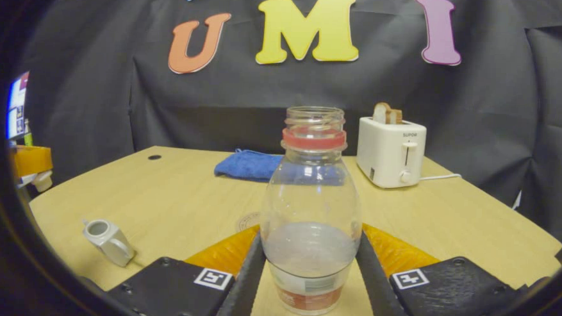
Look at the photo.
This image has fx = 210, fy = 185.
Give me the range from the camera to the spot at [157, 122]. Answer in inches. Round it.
34 in
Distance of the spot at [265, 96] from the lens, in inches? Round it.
26 in
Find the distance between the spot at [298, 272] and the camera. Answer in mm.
102 mm
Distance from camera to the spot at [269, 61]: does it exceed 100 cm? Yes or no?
No
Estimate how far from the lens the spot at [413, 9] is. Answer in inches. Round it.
16 in
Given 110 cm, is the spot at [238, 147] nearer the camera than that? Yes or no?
Yes
